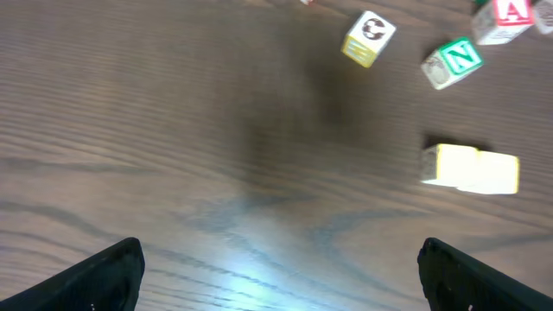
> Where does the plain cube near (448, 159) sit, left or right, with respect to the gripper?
right
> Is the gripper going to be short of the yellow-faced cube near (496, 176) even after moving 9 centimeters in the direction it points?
yes
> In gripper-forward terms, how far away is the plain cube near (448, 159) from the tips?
12.7 centimeters
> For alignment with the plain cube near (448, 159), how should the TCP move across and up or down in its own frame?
right by 13.5 centimeters, then down by 2.8 centimeters
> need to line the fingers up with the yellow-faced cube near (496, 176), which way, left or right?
right
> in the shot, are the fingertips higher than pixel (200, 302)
yes
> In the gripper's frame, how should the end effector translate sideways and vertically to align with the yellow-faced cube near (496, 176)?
right by 17.2 centimeters, then down by 3.8 centimeters
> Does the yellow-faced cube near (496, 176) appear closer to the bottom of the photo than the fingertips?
no
